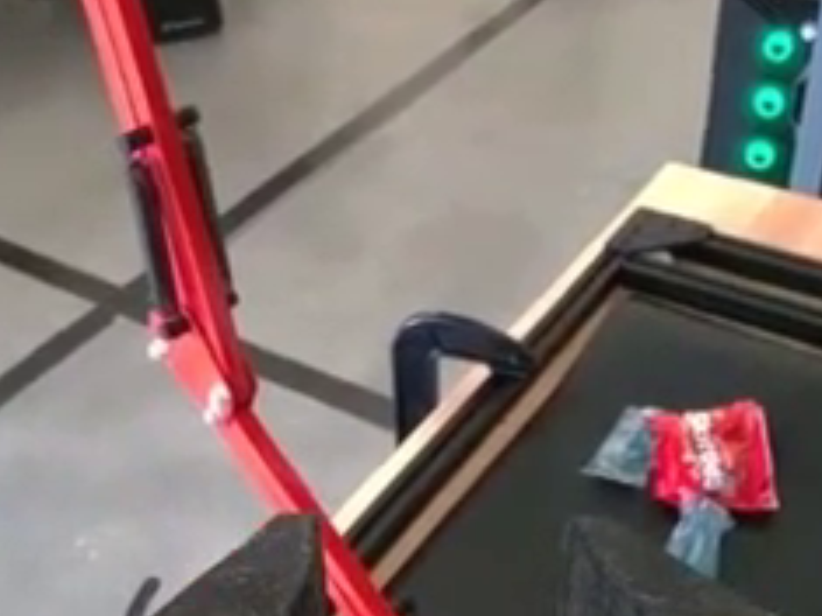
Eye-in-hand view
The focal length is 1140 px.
the red wrapper breadth ... 0.067 metres
the red wrapper camera distance ... 0.682 metres
